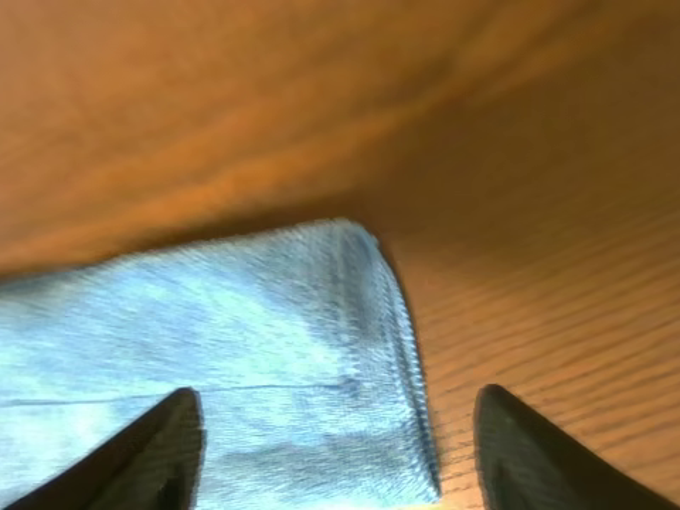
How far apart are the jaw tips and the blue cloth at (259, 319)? 9.3 cm.
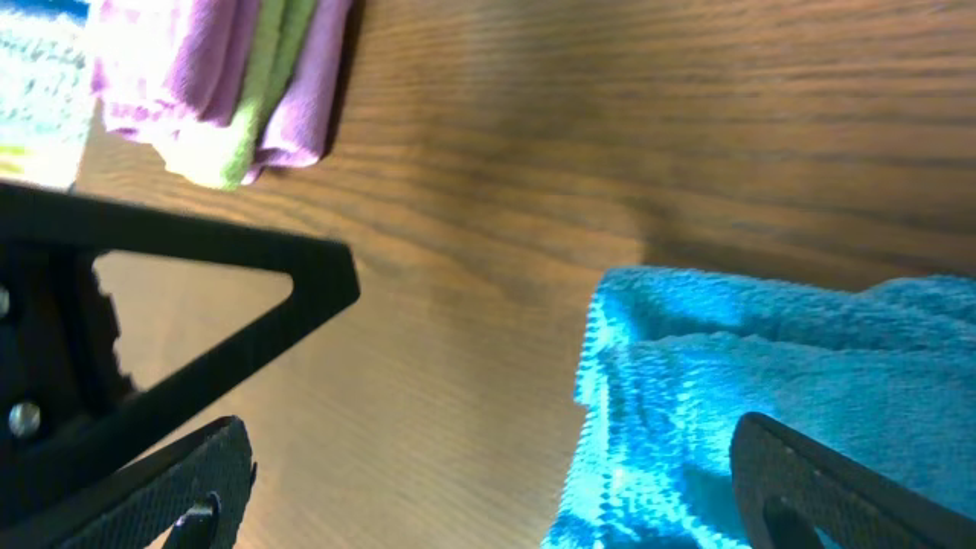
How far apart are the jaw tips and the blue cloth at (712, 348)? 6.4 cm.
